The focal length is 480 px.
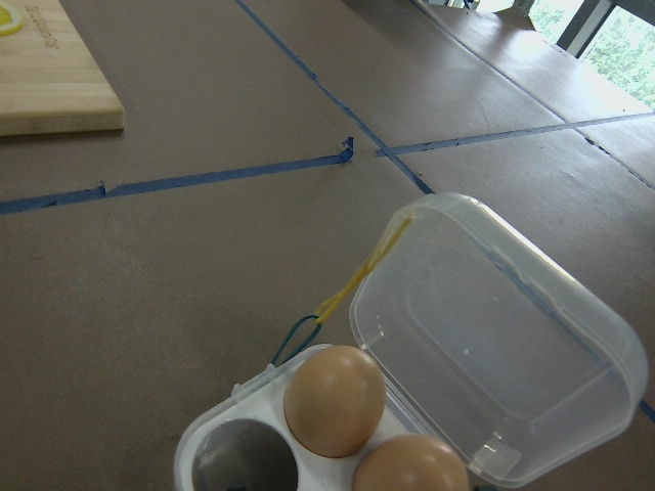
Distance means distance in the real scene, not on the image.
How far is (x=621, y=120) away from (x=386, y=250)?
84.0cm

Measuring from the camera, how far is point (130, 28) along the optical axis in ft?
1.523

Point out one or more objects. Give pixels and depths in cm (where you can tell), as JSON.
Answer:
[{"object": "lid", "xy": [491, 337], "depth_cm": 21.7}, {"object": "yellow string", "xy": [363, 271]}]

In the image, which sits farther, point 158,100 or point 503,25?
point 503,25

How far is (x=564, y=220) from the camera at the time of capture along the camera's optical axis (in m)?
0.495

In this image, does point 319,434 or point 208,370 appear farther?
point 208,370

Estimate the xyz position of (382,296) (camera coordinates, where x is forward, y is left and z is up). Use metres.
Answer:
(0.228, -0.026, -0.023)

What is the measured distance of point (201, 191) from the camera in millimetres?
336

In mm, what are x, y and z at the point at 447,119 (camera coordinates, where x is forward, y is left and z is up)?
(573, -144, 155)

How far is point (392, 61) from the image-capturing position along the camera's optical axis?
0.645 m

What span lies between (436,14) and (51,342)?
0.893 metres

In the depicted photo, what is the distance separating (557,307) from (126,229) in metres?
0.242

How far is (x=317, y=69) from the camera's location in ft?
1.798

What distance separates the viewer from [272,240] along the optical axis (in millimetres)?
327

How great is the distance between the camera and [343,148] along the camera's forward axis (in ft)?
1.455

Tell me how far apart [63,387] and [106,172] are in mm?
156

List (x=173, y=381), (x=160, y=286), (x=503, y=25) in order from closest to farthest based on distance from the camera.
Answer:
(x=173, y=381) < (x=160, y=286) < (x=503, y=25)

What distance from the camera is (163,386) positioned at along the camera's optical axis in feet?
0.758
